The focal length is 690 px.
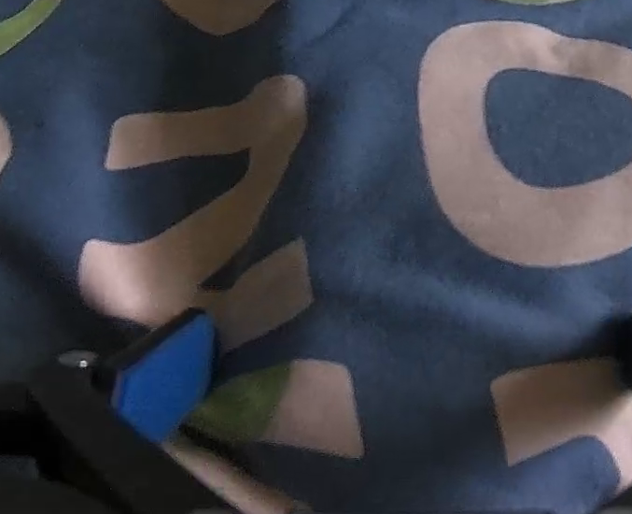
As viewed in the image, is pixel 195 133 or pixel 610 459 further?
pixel 195 133

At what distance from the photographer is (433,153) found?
153 millimetres

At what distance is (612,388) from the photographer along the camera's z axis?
13.4 cm

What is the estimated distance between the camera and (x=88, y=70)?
19.2 cm

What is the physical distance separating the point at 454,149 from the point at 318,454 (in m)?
0.07

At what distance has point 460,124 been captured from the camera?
0.510 feet

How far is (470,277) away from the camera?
0.469 ft

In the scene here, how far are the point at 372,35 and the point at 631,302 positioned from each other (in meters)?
0.09

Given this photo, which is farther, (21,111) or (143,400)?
(21,111)

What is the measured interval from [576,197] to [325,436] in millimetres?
77

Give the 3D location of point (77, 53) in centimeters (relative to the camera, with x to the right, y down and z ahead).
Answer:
(-7.4, -5.9, 19.6)

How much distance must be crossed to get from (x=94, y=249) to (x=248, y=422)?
59 mm

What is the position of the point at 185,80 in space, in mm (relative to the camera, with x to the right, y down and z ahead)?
(-36, -46, 181)

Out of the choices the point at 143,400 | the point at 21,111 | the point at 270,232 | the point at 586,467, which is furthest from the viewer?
the point at 21,111

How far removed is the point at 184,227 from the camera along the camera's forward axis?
0.17m

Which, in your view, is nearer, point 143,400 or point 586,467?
point 143,400

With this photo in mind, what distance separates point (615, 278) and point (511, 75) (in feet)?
0.18

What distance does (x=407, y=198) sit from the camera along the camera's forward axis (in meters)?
0.15

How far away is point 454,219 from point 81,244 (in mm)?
90

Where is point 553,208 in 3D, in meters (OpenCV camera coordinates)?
(0.053, -0.010, 0.149)

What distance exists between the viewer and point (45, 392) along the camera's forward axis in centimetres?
9.0

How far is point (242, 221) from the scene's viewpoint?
16.0 centimetres

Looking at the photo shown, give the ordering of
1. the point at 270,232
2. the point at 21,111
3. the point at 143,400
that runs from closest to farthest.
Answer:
the point at 143,400 → the point at 270,232 → the point at 21,111
